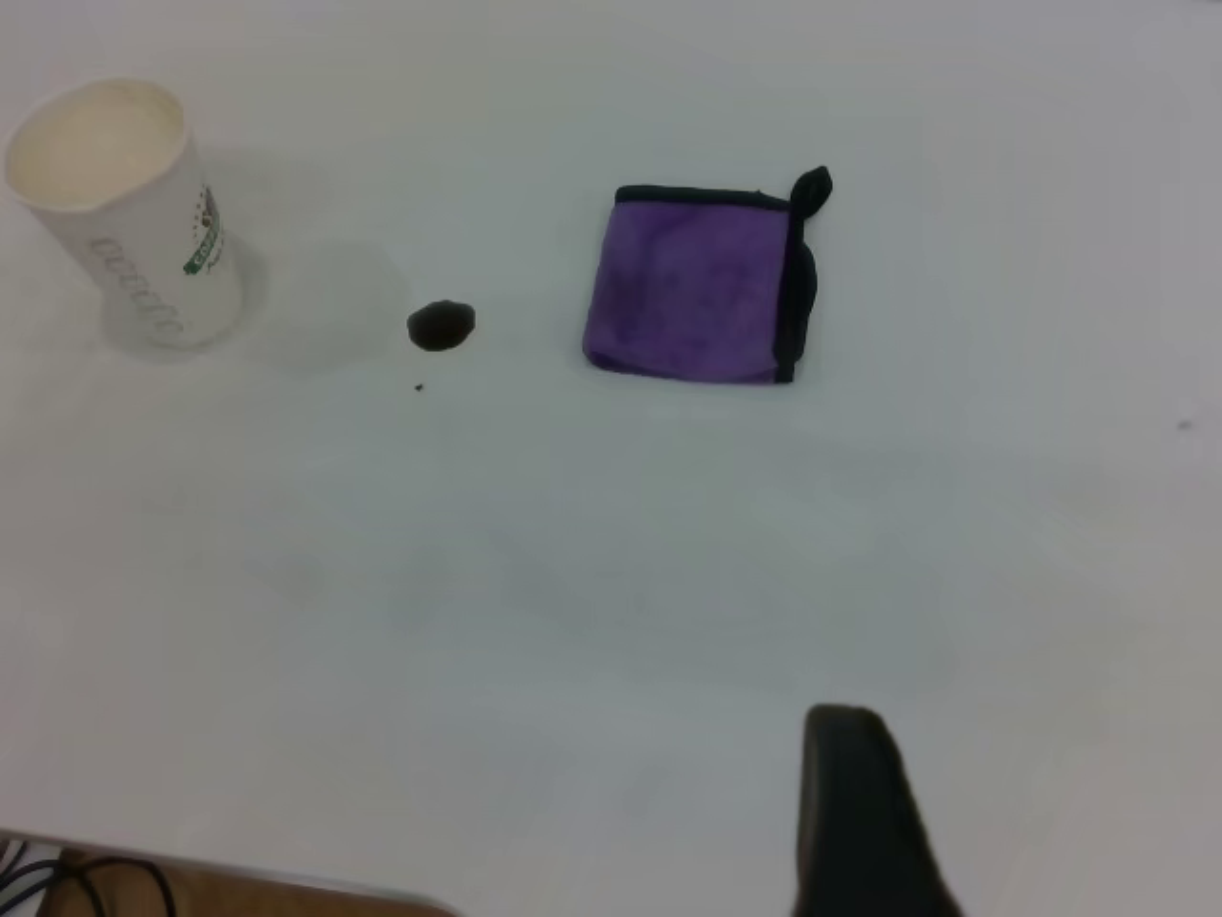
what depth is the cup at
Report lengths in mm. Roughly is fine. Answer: 517 mm
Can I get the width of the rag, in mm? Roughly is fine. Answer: 113 mm
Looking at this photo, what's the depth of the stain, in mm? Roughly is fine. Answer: 609 mm
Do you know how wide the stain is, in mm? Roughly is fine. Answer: 35 mm
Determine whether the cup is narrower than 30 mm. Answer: no
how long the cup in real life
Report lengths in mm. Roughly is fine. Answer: 131 mm
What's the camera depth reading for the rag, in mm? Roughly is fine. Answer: 599 mm
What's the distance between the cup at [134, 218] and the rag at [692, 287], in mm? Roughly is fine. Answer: 266 mm
